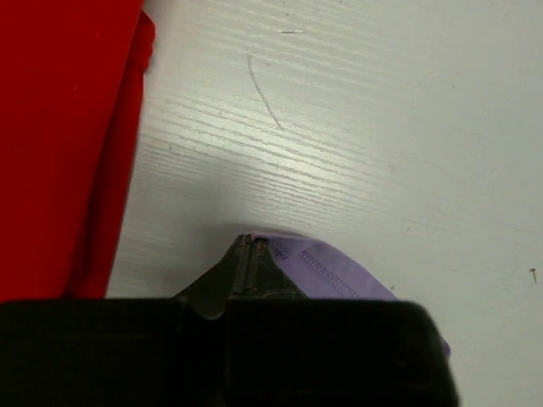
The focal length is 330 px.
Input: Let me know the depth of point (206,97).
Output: Around 0.160 metres.
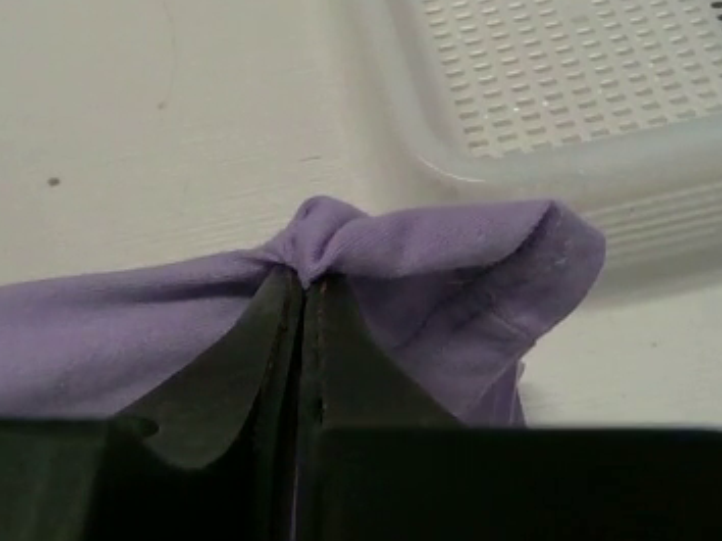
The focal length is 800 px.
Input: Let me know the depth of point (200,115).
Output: Around 0.447 metres.
